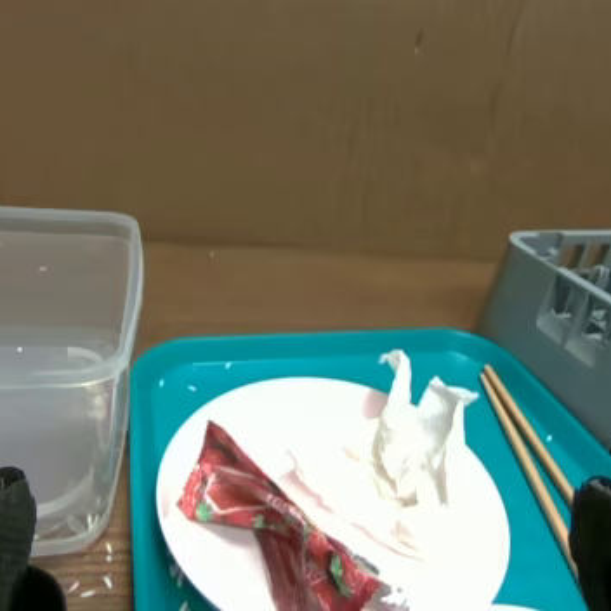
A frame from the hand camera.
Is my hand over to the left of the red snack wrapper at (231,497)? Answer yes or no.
No.
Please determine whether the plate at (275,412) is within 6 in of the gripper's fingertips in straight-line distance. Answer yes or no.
No.
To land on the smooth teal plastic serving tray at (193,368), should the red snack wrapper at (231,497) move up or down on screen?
Up.
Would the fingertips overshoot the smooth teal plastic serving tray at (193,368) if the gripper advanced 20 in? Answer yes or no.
Yes.
